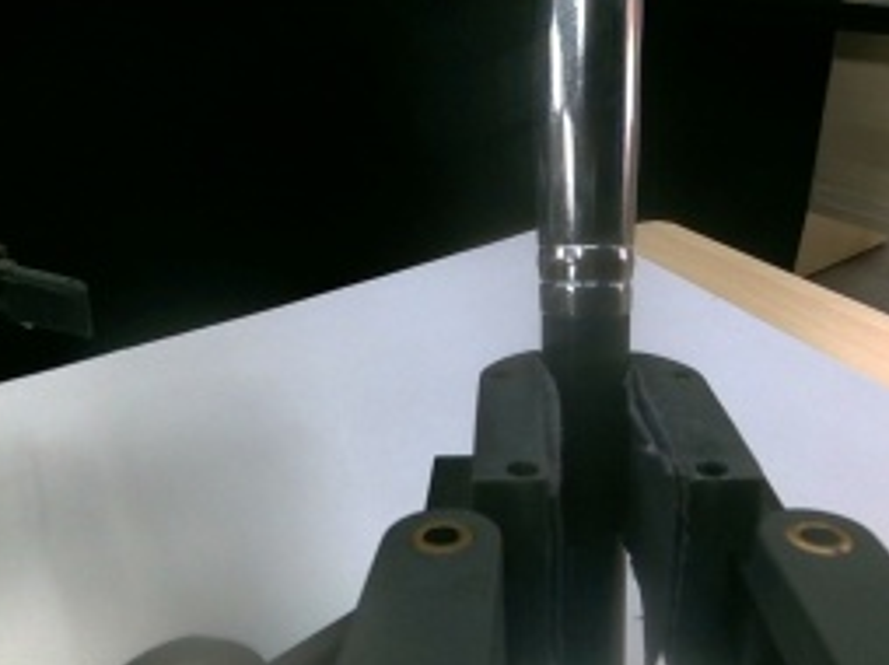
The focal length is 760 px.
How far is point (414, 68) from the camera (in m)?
0.818
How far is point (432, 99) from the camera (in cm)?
84.3
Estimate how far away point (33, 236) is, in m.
0.680
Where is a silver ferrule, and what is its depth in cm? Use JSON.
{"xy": [603, 124], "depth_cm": 8.7}
